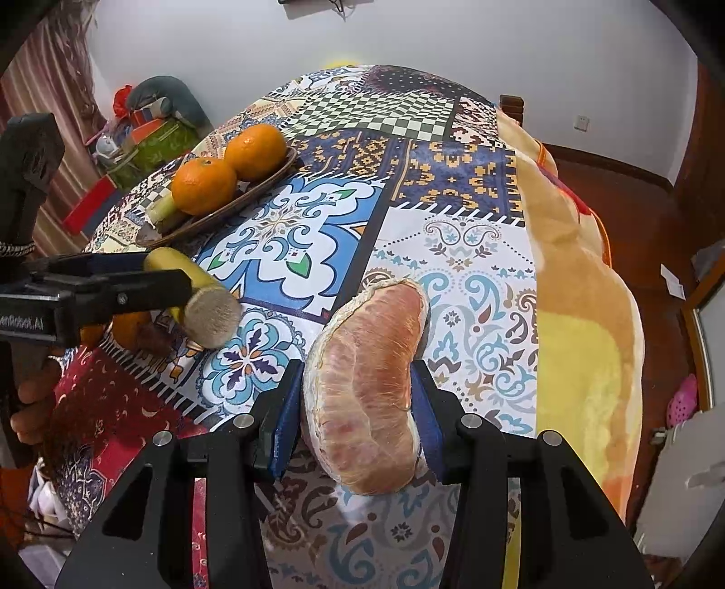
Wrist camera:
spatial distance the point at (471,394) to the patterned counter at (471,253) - 3.2 inches
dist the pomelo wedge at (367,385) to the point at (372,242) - 3.7 inches
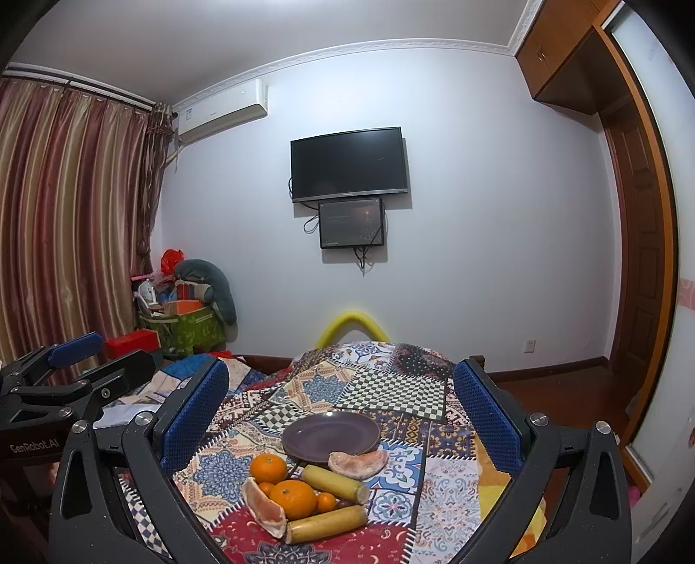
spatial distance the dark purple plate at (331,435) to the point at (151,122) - 103.9 inches
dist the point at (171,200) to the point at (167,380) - 66.4 inches
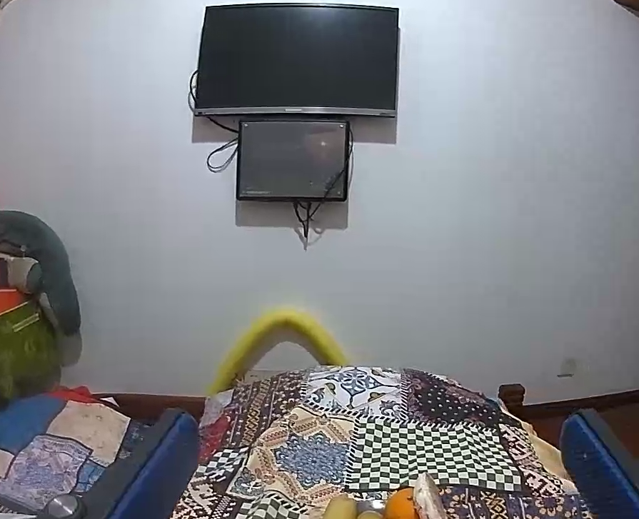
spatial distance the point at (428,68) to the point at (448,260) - 29.6 inches
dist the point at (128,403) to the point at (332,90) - 46.8 inches
